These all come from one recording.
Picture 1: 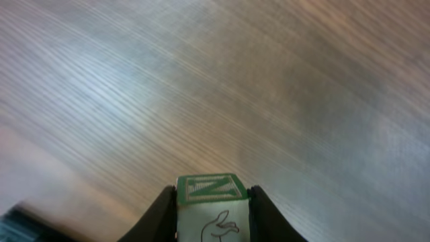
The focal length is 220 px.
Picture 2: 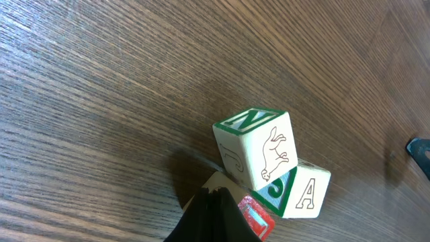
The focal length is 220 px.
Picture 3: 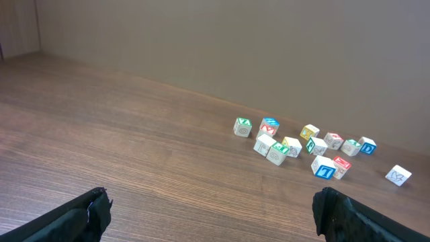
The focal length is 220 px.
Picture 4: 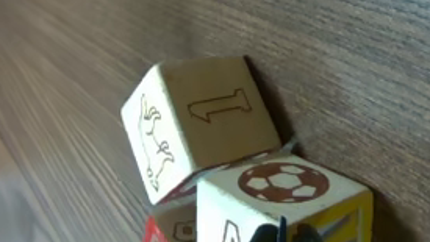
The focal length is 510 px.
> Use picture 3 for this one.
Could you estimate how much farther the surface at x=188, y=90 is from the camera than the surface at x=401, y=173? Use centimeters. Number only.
16.1
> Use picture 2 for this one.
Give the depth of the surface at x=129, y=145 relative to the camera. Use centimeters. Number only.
10.2
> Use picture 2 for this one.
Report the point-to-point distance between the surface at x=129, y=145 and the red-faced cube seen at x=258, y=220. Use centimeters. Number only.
7.1
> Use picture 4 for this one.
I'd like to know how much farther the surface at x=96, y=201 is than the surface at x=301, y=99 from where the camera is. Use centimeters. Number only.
14.3
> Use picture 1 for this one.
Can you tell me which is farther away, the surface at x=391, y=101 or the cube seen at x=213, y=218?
surface at x=391, y=101
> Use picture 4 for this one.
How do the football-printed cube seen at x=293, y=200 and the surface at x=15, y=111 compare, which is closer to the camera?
football-printed cube seen at x=293, y=200
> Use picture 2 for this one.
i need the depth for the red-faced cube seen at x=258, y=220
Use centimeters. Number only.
10.3
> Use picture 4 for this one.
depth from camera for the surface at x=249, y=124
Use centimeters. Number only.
13.6
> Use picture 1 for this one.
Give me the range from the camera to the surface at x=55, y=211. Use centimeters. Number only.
26.3
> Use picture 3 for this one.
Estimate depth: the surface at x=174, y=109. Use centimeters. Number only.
50.5
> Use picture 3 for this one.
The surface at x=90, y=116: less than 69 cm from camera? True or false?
true
